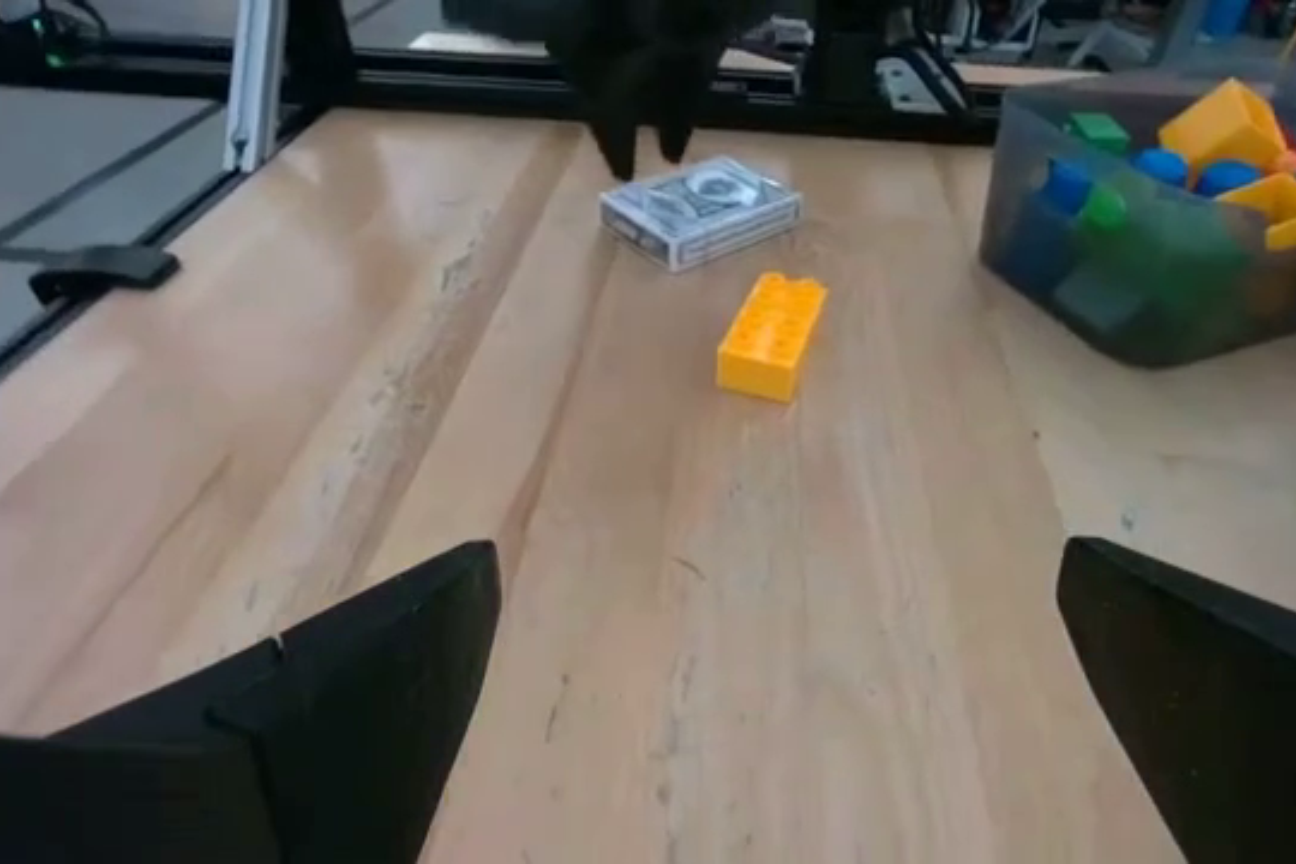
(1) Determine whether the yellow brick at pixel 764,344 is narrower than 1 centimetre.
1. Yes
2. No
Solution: 2
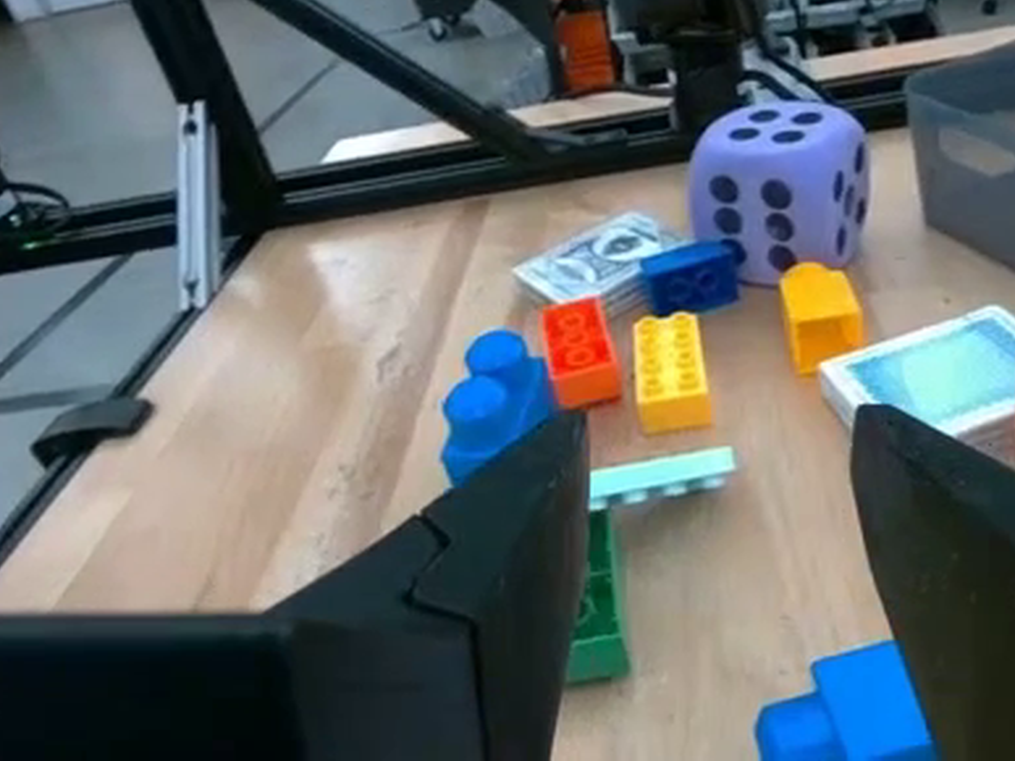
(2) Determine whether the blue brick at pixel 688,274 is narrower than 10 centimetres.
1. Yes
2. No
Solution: 1
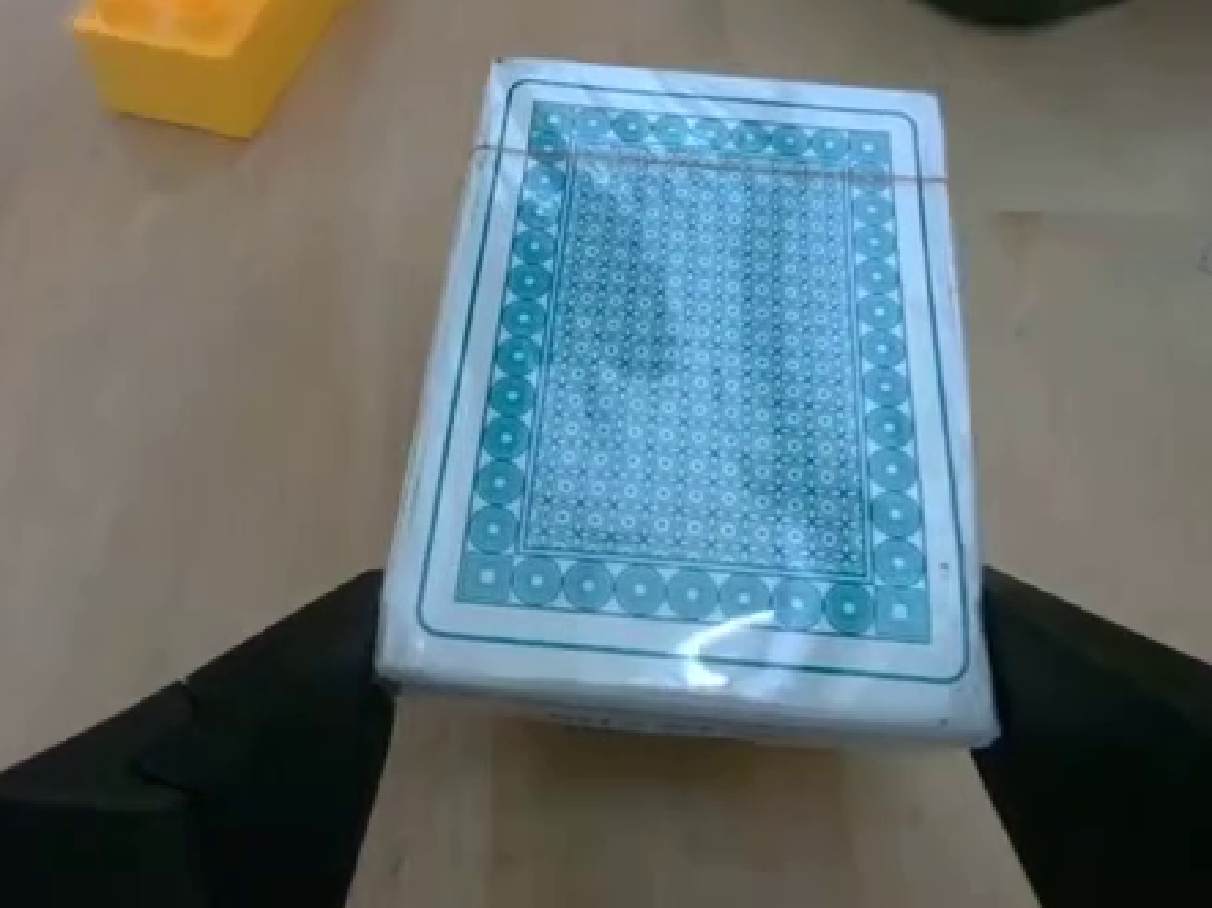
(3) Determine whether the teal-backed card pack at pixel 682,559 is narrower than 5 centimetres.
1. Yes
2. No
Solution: 2
